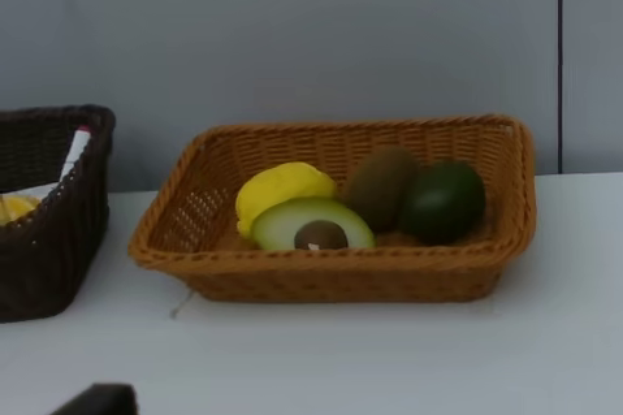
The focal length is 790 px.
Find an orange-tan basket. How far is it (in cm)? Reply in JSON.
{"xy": [340, 268], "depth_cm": 52.6}
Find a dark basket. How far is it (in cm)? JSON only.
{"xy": [46, 237], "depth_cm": 57.4}
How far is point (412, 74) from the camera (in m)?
0.687
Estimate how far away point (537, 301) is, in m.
0.574
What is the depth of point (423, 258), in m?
0.521
